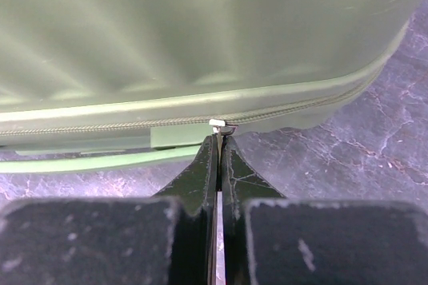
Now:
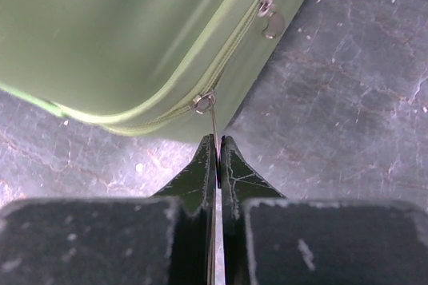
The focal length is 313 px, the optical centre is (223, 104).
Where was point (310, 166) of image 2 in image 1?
hidden
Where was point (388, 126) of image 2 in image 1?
[355, 179]
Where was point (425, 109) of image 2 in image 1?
[390, 165]
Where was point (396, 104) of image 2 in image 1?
[363, 158]
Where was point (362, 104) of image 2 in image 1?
[332, 155]
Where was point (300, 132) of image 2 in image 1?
[270, 178]
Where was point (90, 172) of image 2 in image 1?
hidden
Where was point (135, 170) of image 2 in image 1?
hidden
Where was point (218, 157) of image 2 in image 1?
on the gripper
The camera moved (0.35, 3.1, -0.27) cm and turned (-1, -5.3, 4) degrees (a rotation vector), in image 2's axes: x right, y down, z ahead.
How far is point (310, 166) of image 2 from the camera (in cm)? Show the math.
Match in image 1: hidden, so can't triangulate
Estimated depth ≈ 25.3 cm
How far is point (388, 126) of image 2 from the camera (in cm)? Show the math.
Match in image 1: (355, 179)
Lens distortion: small
Corrected for the turn = (355, 179) rotated by (1, 5.3, -4) degrees = (395, 166)
Parallax in y = 166 - 126 = 40 px
Pixels from centre = 166 - 104 = 62 px
Depth = (focal length * move down - pixels from centre * move ahead) / parallax = (313 * 3.1 - 62 * (-0.27)) / 40 = (970.3 - (-16.74)) / 40 = 987.04 / 40 = 24.7 cm
